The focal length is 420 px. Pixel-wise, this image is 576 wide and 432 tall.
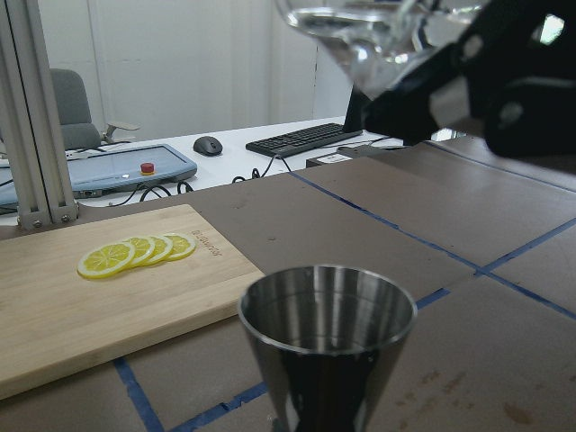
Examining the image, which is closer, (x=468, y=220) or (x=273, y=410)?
(x=273, y=410)

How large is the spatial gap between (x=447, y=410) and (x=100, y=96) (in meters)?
2.45

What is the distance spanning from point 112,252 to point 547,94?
443 millimetres

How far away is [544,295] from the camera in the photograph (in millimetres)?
457

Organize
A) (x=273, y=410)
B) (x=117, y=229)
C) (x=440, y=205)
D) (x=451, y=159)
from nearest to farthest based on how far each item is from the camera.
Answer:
(x=273, y=410) < (x=117, y=229) < (x=440, y=205) < (x=451, y=159)

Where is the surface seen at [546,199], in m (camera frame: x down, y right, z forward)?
(-0.033, 0.445, 0.720)

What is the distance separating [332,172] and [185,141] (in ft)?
2.19

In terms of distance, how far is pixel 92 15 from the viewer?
214.0 cm

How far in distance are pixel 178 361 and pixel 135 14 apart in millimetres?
2392

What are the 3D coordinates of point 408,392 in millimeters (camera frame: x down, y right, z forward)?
(137, 94, 329)

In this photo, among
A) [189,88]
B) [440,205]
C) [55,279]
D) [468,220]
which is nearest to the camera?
[55,279]

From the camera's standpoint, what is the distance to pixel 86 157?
1.04 metres

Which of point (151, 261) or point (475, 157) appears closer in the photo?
point (151, 261)

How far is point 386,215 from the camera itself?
2.070 ft

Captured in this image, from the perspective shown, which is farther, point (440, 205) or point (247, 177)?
point (247, 177)

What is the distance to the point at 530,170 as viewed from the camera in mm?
865

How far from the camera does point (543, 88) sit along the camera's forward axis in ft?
0.27

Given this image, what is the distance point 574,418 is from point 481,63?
1.097 feet

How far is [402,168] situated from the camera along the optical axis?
0.84m

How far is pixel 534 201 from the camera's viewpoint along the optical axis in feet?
2.33

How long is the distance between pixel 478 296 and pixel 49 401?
1.347ft

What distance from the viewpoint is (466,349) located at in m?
0.38

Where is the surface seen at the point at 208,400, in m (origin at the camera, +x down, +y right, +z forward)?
(0.137, -0.060, 0.314)
